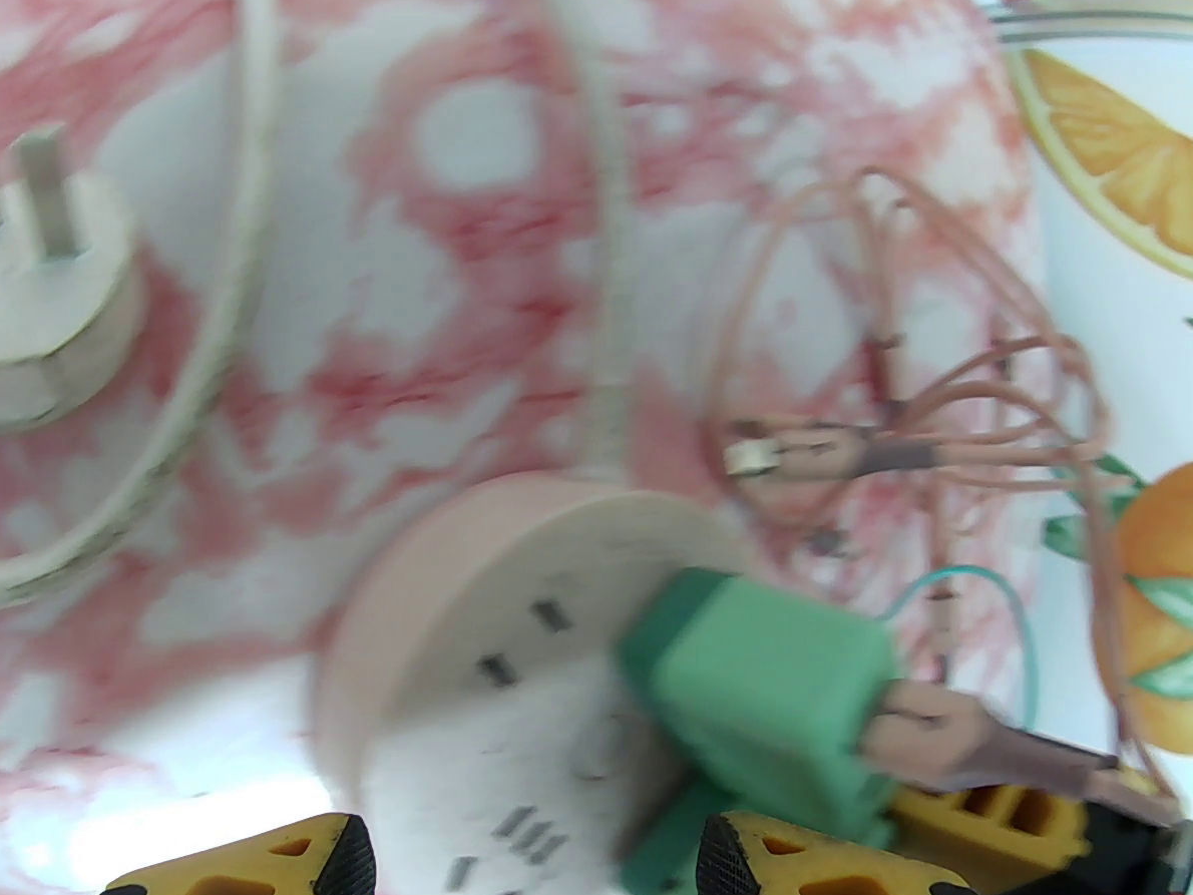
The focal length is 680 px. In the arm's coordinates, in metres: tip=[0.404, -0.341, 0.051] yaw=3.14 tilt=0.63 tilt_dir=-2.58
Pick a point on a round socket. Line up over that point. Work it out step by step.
Round socket: at (500, 638)
Where the gripper would land: (445, 777)
Error right in the picture ≈ 0.011 m
Error up in the picture ≈ 0.023 m
Picture right, in the arm's axes = (cos(yaw), sin(yaw)) = (cos(3.14), sin(3.14)) = (-1.000, 0.002)
Picture up, in the arm's axes = (-sin(yaw), cos(yaw)) = (-0.002, -1.000)
Move = error right · picture right + error up · picture up = 0.011 · (-1.000, 0.002) + 0.023 · (-0.002, -1.000) = (-0.011, -0.023) m
New position = tip + move = (0.404, -0.341) + (-0.011, -0.023) = (0.393, -0.364) m
Length of the move = √((-0.011)² + (-0.023)²) = 0.025 m
Lined up already (within 0.02 m)? 0.025 ≥ 0.02, so no
